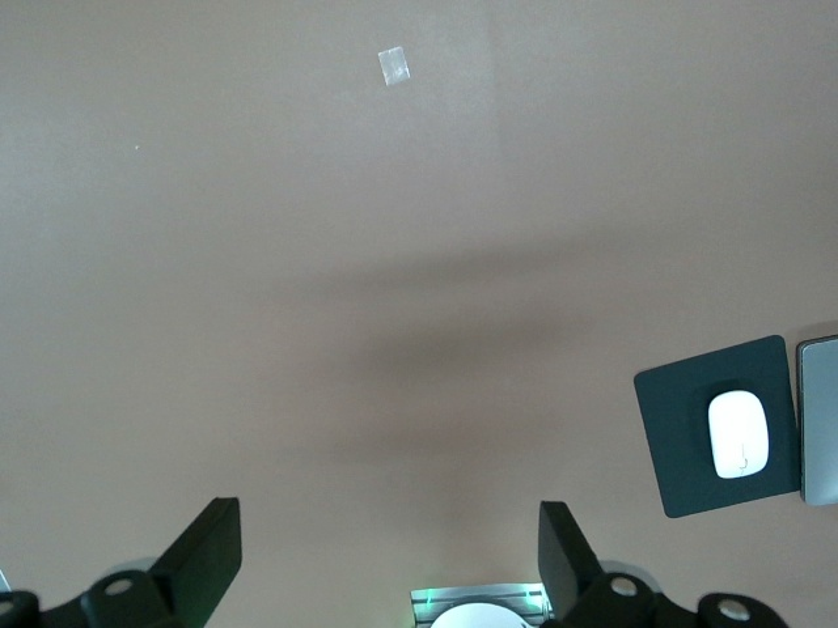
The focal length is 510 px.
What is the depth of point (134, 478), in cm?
65.7
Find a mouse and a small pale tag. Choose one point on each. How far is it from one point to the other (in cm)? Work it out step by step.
Mouse: pixel (736, 436), depth ~ 56.8 cm
Small pale tag: pixel (394, 67), depth ~ 48.4 cm
Offset across the image ~ 53.4 cm
Depth offset = 56.8 - 48.4 = 8.4 cm
Total distance = sqrt(offset across the image**2 + depth offset**2) = sqrt(53.4**2 + 8.4**2) = 54.1 cm
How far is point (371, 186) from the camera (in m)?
0.521
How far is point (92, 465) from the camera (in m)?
0.655
